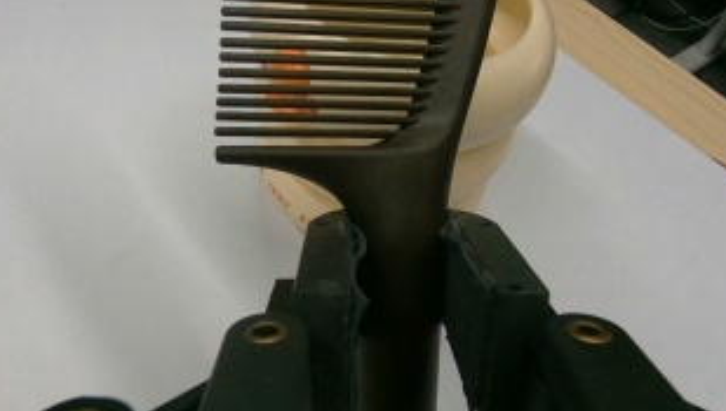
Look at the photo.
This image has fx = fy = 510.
point (x=391, y=355) or the cream cup near (x=494, y=83) nearer camera: point (x=391, y=355)
proximity winner point (x=123, y=334) vs point (x=475, y=346): point (x=475, y=346)
nearest pick (point (x=583, y=179), point (x=374, y=247)): point (x=374, y=247)
the comb near (x=388, y=92) vs point (x=95, y=76) closest: the comb near (x=388, y=92)
point (x=214, y=85) depth estimate: 26.9 cm
estimated 3D distance, the cream cup near (x=494, y=83) to point (x=95, y=76): 20.4 cm
3D distance between point (x=123, y=334) and the comb near (x=388, y=92): 15.6 cm
